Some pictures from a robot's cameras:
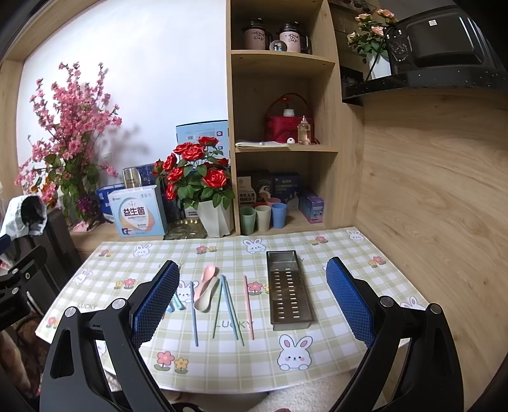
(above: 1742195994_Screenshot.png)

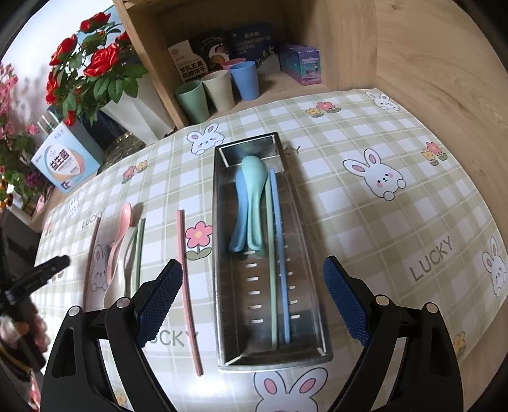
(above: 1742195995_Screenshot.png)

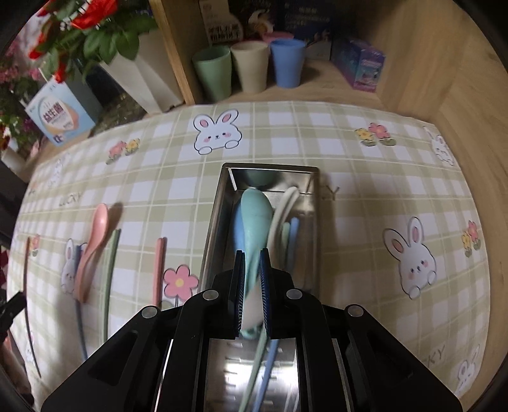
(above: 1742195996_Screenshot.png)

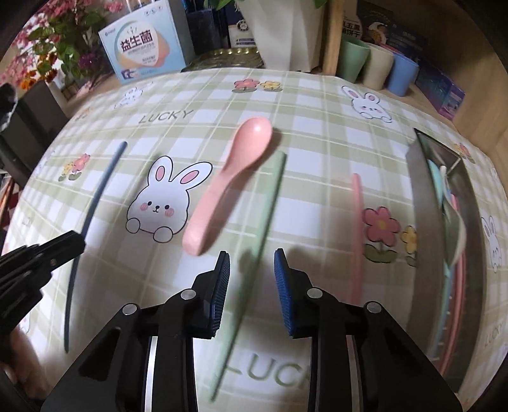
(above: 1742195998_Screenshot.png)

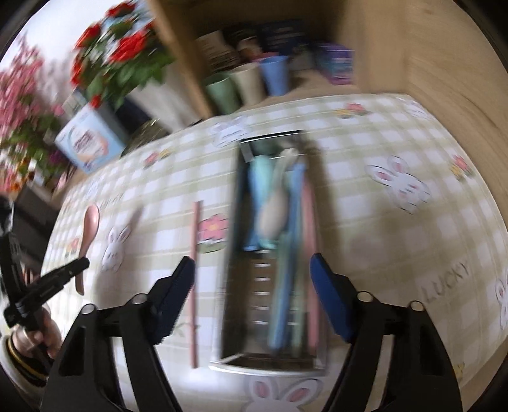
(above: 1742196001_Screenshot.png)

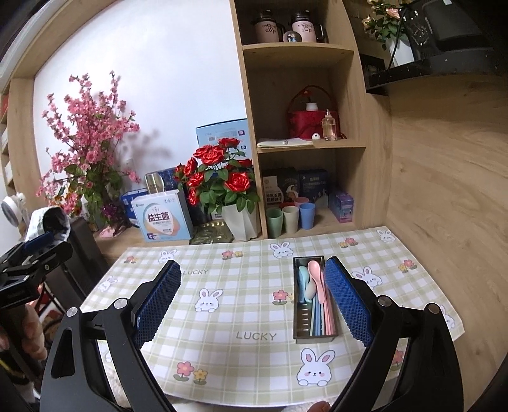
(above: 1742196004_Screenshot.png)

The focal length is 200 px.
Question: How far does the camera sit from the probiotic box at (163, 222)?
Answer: 0.880 m

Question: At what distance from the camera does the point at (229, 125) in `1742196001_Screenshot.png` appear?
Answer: 0.389 m

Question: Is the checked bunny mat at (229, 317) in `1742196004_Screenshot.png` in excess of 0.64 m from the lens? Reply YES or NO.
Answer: NO

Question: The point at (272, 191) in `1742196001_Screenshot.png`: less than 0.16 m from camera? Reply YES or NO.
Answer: NO

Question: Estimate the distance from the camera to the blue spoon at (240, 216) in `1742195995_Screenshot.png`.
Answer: 0.245 m

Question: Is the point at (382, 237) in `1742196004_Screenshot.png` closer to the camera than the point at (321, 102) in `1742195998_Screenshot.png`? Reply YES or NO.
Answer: NO

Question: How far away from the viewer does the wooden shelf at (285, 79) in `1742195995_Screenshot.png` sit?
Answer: 0.529 m

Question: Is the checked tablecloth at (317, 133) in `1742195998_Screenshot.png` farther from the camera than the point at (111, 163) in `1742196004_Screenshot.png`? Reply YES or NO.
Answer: NO

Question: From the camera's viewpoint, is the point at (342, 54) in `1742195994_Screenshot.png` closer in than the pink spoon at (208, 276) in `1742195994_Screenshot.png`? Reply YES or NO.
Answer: NO

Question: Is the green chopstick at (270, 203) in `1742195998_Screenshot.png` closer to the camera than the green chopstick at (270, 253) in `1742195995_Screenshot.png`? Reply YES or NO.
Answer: YES

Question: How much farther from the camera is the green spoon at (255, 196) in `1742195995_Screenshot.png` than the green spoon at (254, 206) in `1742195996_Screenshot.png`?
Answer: 0.062 m

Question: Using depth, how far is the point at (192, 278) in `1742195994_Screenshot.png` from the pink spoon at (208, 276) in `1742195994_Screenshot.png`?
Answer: 0.055 m

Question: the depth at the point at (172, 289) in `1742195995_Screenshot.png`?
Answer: 0.095 m

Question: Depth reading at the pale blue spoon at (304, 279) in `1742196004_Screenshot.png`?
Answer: 0.524 m

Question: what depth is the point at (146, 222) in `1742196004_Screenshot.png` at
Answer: 0.884 m

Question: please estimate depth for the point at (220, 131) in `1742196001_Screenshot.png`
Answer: 0.384 m

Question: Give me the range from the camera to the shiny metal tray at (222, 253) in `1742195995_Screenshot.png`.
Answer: 0.199 m

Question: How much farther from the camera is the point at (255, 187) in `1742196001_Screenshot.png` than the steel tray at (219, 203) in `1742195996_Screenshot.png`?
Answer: 0.074 m

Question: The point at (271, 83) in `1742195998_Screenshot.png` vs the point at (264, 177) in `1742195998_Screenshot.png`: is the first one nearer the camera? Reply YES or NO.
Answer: NO

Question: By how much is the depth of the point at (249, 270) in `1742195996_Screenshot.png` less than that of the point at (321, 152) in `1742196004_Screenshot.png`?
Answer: 0.795 m

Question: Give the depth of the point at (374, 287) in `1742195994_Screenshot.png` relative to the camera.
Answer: 0.474 m

